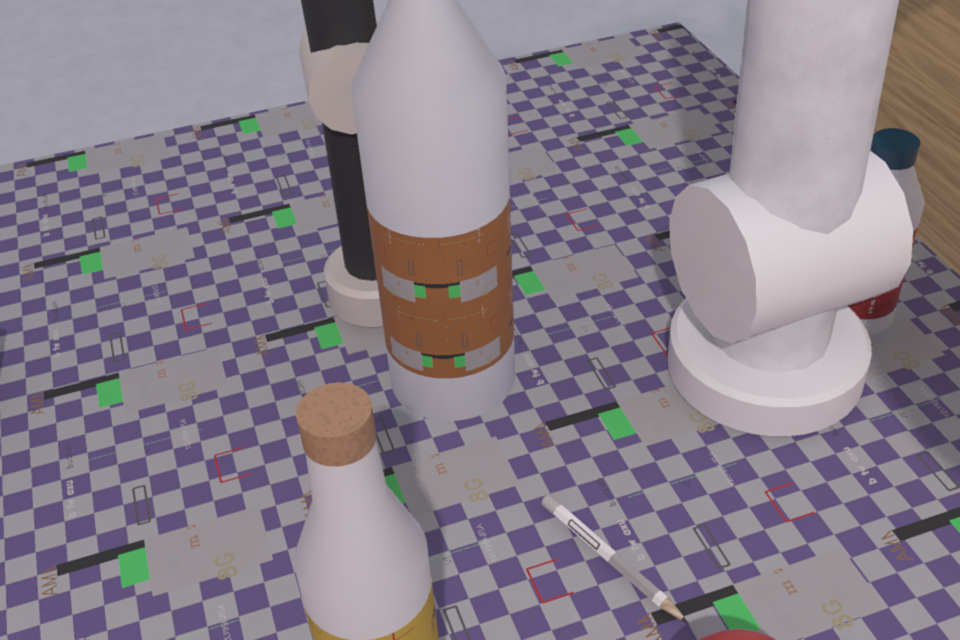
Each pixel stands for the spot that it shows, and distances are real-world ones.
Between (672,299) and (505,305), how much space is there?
17.7 cm

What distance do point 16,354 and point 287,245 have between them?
0.728ft

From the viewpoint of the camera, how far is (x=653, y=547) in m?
0.66

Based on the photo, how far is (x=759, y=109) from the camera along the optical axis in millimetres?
611

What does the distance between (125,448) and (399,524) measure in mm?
333

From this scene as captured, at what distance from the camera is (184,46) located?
121.74 inches

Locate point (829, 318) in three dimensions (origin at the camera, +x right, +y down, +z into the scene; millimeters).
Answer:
(222, -1, 701)

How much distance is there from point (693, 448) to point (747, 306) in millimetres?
114

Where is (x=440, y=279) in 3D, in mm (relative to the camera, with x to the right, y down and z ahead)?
(-24, -24, 663)

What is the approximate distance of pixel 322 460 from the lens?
433 mm

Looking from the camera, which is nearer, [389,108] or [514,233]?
[389,108]

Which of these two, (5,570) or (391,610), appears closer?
(391,610)

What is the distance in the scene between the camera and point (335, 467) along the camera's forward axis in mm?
436

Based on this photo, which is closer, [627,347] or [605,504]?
[605,504]

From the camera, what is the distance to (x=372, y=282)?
80.4 cm

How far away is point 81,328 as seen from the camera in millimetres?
833

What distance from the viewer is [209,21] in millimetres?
3203
